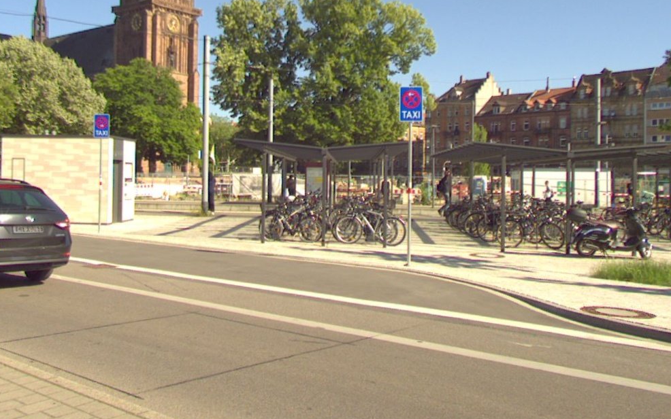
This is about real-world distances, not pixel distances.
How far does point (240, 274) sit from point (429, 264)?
3944 millimetres

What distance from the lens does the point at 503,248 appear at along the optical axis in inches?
655

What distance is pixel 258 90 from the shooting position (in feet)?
198

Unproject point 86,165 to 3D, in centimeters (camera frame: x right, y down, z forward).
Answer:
(-811, -136, 2148)

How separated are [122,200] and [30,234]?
14.6 meters

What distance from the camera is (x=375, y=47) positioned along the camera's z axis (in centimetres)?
5906

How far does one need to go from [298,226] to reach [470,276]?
6809 millimetres

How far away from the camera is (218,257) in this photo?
13.7 meters

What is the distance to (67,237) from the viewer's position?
29.9 ft

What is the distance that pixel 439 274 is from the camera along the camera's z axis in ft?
37.6

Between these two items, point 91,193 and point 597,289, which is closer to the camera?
point 597,289

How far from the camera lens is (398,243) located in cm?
1764

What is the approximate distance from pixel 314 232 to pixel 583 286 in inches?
303

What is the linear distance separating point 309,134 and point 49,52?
31.1m

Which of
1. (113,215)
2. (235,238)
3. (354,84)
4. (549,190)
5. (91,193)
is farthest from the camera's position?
(354,84)

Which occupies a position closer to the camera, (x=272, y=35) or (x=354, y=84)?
(x=354, y=84)

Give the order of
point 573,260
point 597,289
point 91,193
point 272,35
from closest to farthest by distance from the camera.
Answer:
point 597,289
point 573,260
point 91,193
point 272,35

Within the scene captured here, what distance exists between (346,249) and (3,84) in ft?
192

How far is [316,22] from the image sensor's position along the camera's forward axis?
196 ft

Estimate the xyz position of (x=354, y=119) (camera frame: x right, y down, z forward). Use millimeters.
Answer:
(1637, -7723, 59637)

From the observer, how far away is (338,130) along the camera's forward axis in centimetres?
5951

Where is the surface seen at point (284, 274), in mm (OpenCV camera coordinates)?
(-870, 1055, 11510)

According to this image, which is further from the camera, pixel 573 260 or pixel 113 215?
pixel 113 215
